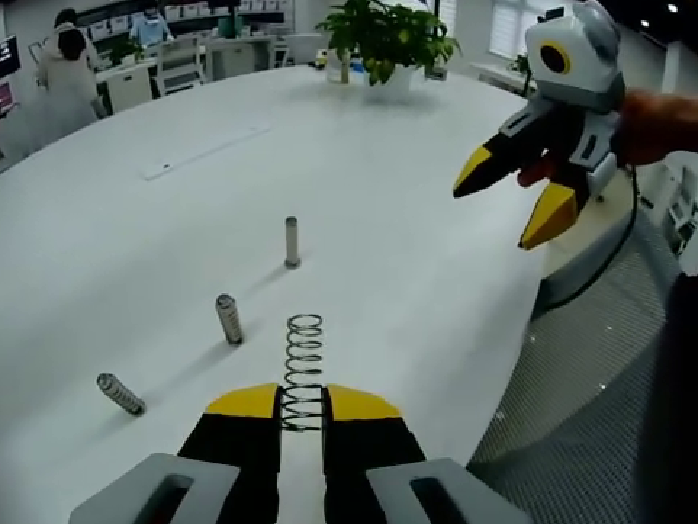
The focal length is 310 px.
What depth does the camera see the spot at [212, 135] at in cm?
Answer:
56.0 centimeters
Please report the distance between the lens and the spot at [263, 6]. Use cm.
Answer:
437.4 centimeters
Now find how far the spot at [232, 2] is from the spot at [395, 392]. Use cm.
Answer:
452.4 centimeters
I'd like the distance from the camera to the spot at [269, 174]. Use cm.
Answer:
45.1 centimeters
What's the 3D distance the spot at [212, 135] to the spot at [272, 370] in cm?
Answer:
53.0 centimeters
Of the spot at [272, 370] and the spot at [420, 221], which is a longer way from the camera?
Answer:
the spot at [420, 221]
